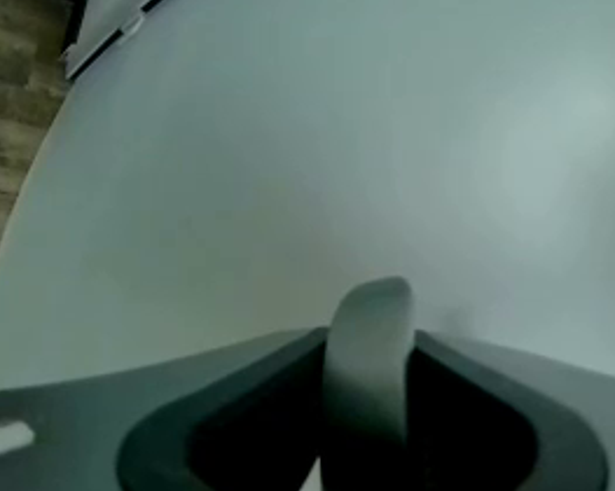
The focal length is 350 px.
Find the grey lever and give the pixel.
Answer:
(365,377)

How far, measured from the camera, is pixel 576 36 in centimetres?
23.7

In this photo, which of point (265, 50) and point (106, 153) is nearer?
point (265, 50)

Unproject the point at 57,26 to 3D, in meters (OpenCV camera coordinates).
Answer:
(-0.680, -0.520, 0.736)

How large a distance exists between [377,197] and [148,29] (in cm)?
59.0

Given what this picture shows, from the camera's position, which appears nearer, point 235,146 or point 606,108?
point 606,108

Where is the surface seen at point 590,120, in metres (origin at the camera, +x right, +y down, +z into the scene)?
(0.256, -0.104, 0.243)

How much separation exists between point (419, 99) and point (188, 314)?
0.426 meters

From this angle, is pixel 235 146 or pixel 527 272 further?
pixel 235 146

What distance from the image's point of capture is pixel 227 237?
1.564 feet

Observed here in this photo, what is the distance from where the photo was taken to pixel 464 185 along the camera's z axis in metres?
0.316

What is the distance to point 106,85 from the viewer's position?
2.205ft

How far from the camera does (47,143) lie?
83.4 centimetres

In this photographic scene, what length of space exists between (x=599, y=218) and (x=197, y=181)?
495 millimetres

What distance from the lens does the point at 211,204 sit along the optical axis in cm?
49.2

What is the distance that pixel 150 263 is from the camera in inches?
22.30

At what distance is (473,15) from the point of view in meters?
0.291

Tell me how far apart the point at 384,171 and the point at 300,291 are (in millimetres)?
168
